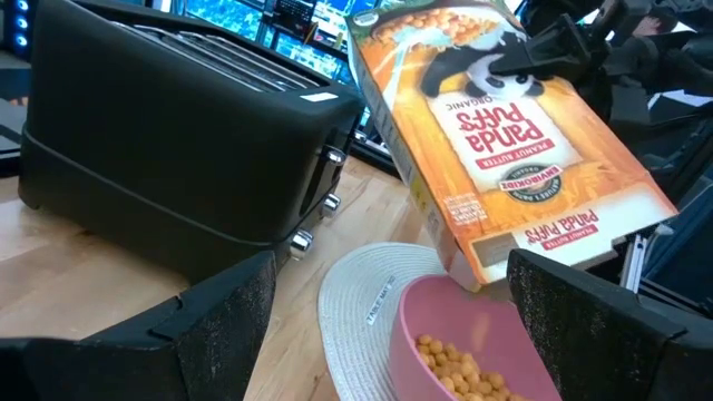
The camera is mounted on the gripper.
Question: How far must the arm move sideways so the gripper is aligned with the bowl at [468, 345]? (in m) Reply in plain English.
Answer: To be in line with the bowl at [468, 345], the fingertips should slide 0.087 metres right.

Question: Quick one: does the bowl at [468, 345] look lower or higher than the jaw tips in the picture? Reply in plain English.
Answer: The bowl at [468, 345] is lower in the picture.

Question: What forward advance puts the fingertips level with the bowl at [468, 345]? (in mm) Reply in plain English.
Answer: In the pointing direction, the distance still to close between the jaws and the bowl at [468, 345] is 164 millimetres.

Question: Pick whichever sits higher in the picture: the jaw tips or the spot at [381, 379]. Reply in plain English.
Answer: The jaw tips are higher in the picture.

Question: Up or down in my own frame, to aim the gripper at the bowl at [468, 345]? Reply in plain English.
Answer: In the tool frame, pointing straight at the bowl at [468, 345] requires the gripper to move down.

